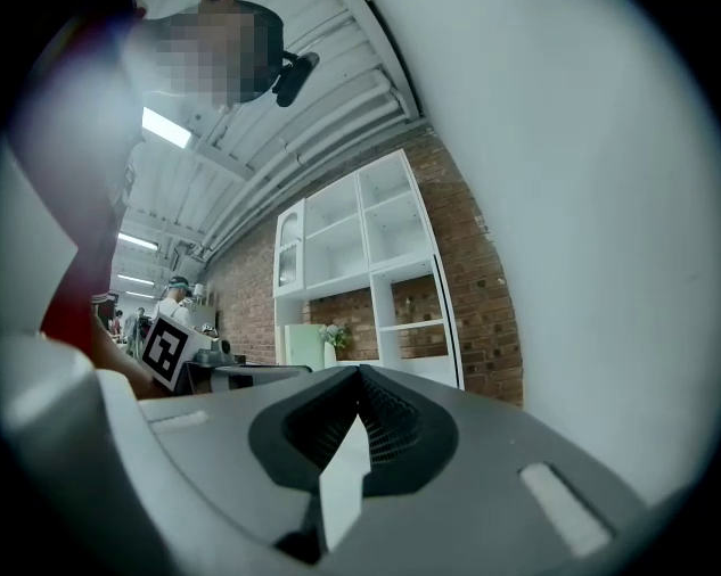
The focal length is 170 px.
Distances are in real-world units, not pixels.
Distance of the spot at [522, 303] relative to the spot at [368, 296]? 31.7 inches
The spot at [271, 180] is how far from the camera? 57.5 inches
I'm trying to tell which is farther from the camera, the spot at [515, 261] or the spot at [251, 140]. the spot at [251, 140]
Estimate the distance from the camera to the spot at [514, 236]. 20.1 inches
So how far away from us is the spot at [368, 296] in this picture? 42.1 inches
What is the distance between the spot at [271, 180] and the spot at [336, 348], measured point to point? 67.0 inches
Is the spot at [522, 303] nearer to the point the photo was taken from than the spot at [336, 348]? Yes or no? yes
